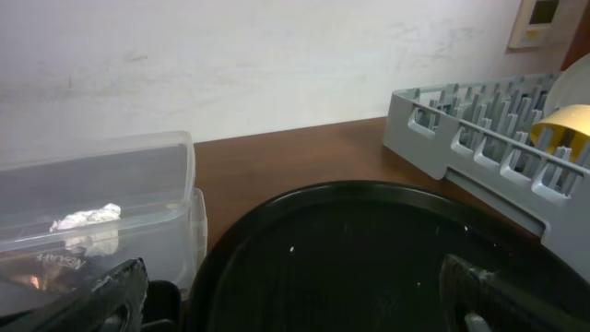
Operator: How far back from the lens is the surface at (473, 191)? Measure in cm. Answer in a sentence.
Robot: The range from the camera to the surface at (473, 191) is 42.2 centimetres.
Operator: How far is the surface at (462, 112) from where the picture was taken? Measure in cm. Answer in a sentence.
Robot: The range from the camera to the surface at (462, 112) is 61.8 centimetres.
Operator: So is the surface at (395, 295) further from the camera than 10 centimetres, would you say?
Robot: yes
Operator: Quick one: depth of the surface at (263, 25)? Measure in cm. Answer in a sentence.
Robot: Measured from the camera, the surface at (263, 25) is 55.4 centimetres away.
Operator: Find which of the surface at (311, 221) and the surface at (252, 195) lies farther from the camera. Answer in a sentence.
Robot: Of the surface at (311, 221) and the surface at (252, 195), the camera is farther from the surface at (252, 195).
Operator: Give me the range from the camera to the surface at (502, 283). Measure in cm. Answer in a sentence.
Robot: Looking through the camera, the surface at (502, 283) is about 7.2 centimetres away.
